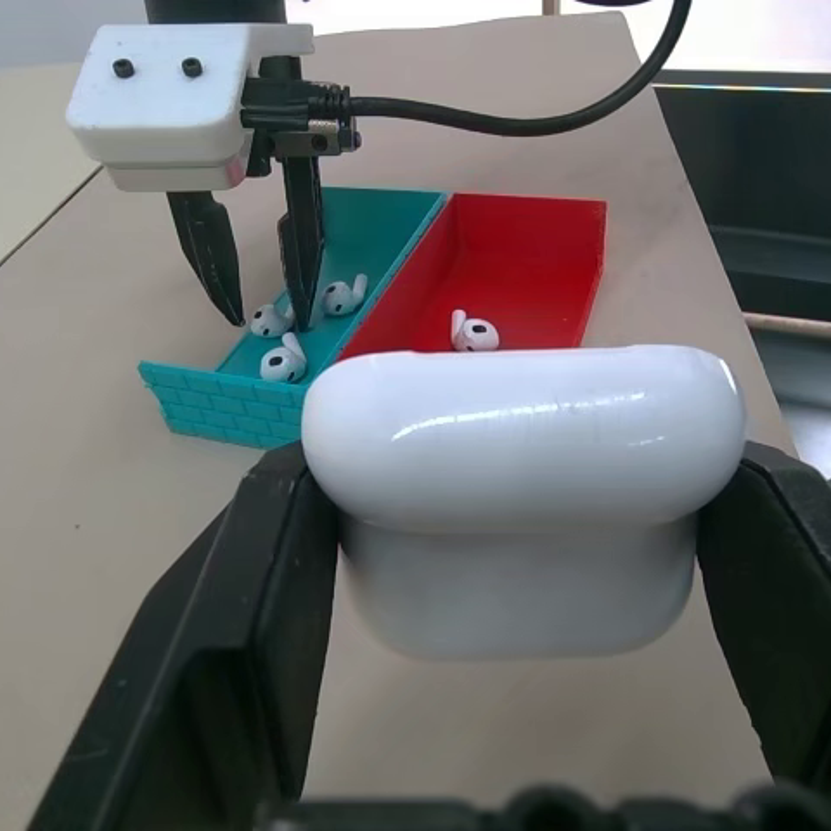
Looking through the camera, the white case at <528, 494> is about 7.5cm away.
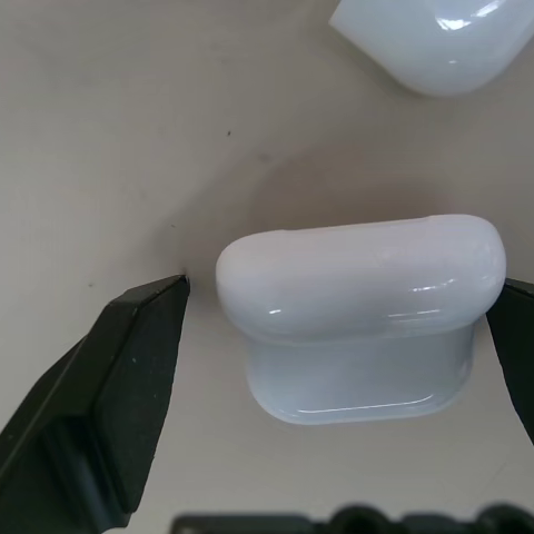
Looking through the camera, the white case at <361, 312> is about 7.4cm away.
